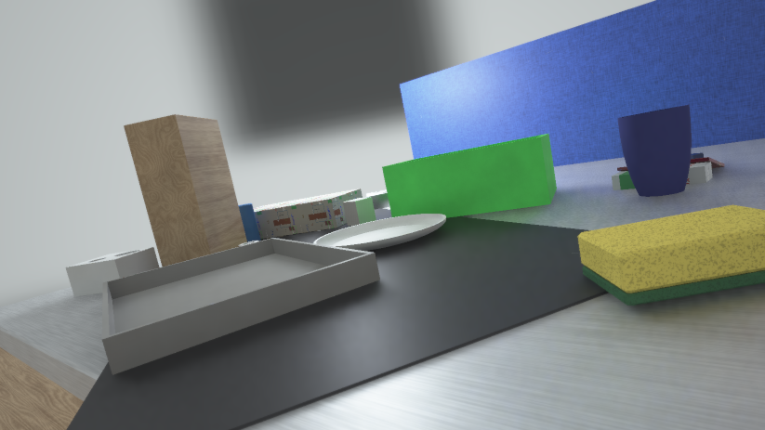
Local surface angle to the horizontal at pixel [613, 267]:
90°
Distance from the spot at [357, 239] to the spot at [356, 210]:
13.9 cm
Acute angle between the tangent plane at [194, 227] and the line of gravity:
0°
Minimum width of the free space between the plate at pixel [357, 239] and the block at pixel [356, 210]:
8.2 cm
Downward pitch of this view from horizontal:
7°
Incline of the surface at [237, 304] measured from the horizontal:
90°
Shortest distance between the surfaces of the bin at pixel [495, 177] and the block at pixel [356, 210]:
5.2 cm
